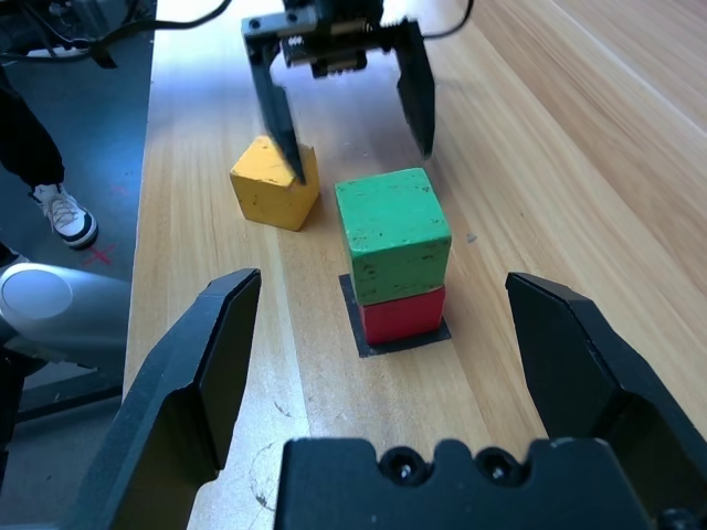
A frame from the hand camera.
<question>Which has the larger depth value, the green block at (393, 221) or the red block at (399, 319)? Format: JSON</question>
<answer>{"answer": "red block"}</answer>
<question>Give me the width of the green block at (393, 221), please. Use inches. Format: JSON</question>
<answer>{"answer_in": 1.6}</answer>
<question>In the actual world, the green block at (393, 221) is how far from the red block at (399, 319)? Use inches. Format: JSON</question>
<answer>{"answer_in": 2.3}</answer>
